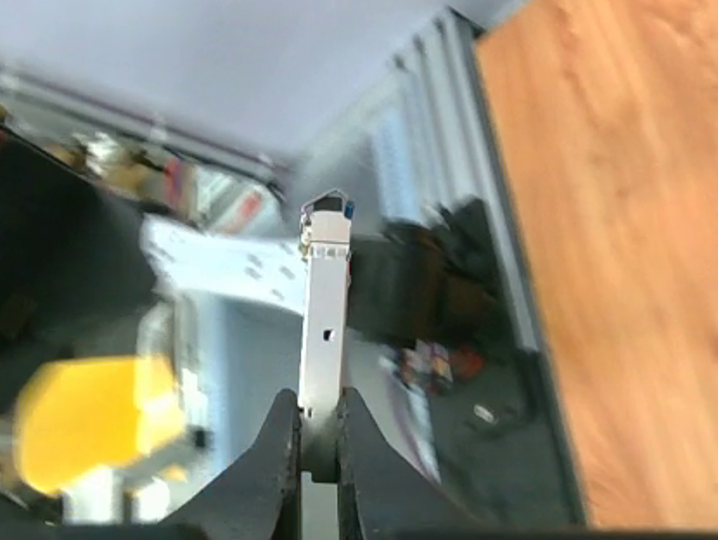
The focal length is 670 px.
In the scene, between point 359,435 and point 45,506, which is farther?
point 45,506

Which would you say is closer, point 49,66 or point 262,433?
point 262,433

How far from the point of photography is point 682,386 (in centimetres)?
42.0

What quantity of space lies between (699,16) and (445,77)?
239mm

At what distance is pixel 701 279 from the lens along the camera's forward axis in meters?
0.429

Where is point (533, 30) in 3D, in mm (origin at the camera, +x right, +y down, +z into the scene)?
(149, -204, 591)

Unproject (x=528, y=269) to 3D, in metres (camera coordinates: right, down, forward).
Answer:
(0.134, 0.000, 0.537)

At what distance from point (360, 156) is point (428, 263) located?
0.999ft

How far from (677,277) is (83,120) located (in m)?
0.602

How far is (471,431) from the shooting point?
535 millimetres

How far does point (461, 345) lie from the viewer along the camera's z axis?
54.9cm

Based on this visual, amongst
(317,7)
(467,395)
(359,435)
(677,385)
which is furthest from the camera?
(317,7)

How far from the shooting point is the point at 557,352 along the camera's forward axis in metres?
0.497

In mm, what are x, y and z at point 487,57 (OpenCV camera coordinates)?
(116, -193, 630)

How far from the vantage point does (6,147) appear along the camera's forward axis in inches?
8.97

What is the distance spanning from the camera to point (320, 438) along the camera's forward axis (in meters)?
0.124

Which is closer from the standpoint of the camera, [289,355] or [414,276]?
[414,276]

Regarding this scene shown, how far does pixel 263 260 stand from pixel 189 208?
2.019 ft

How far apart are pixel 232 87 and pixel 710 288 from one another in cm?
51.7

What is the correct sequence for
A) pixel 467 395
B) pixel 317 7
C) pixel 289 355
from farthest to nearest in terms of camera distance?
pixel 289 355
pixel 317 7
pixel 467 395

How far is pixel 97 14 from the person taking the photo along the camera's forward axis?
0.628 metres

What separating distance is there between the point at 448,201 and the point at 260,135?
29.4 cm

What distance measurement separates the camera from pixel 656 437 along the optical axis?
425mm
